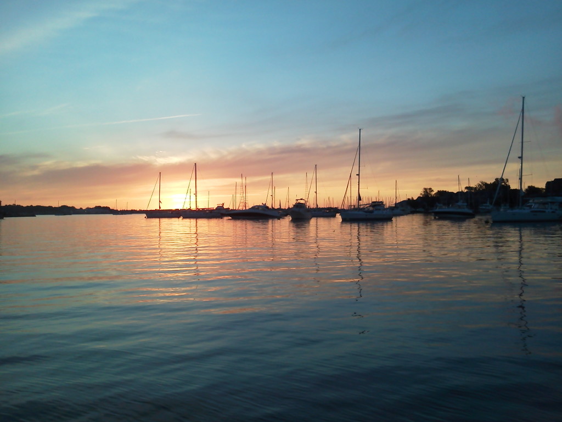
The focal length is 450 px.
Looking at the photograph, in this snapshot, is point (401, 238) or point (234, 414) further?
point (401, 238)

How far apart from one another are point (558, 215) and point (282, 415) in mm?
76366

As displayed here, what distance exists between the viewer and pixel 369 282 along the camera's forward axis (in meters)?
16.2

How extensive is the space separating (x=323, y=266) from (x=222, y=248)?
12754 millimetres

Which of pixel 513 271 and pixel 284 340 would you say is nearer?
pixel 284 340

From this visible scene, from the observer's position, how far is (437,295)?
534 inches

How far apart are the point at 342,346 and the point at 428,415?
9.71 ft

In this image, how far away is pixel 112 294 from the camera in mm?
14727

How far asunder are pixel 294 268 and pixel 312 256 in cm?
549

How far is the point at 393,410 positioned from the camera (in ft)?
19.8

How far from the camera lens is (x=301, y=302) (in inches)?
510

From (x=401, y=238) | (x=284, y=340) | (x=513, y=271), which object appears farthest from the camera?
(x=401, y=238)

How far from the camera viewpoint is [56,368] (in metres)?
7.73

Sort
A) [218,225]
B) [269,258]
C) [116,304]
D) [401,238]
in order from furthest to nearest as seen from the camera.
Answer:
[218,225] > [401,238] > [269,258] > [116,304]

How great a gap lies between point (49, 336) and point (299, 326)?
5.56m

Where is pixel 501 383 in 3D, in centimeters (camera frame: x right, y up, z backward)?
(336, -263, -683)

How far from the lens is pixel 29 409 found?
6172 millimetres

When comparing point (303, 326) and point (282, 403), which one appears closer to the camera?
point (282, 403)

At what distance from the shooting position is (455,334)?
9.48m

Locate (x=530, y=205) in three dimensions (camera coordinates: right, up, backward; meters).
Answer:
(41.34, 0.96, -74.19)

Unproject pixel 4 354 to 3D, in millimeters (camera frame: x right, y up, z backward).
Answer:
(-5315, -2745, -8594)

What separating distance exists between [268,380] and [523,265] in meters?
17.3

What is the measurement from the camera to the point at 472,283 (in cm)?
1564
